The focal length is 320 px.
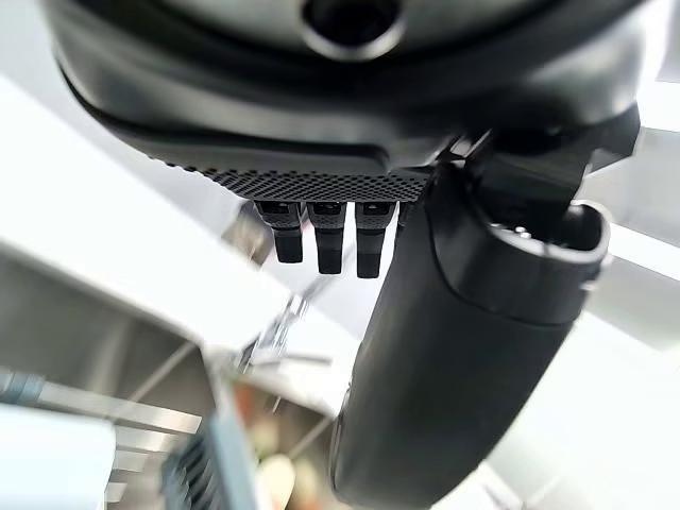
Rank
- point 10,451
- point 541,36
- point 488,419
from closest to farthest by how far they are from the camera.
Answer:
point 541,36 → point 488,419 → point 10,451

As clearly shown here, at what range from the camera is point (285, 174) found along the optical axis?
72 mm

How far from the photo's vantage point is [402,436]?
77mm

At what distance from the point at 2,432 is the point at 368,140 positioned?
0.261 m

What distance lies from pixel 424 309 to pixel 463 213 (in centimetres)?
1.9

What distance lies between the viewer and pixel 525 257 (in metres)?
0.052

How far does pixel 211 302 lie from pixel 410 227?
0.624 metres

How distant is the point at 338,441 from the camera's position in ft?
0.325

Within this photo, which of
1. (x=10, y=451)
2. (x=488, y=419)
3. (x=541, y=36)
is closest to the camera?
(x=541, y=36)

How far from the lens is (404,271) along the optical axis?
0.065 meters

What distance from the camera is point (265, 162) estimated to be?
0.064 meters

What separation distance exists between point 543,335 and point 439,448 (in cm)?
3.8

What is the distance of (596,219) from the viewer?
5.7 centimetres

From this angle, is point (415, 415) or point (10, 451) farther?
point (10, 451)

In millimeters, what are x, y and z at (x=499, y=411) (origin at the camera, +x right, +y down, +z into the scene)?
(31, 30, 69)

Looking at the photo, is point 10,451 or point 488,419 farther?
point 10,451

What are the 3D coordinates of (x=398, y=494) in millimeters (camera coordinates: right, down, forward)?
(12, 63, 90)

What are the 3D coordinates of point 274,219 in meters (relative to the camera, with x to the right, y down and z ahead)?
(-0.031, -0.019, 0.126)

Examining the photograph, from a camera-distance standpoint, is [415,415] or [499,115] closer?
[499,115]

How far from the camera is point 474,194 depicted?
0.056m

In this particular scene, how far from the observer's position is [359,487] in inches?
3.67

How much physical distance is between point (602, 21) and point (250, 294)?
735 millimetres
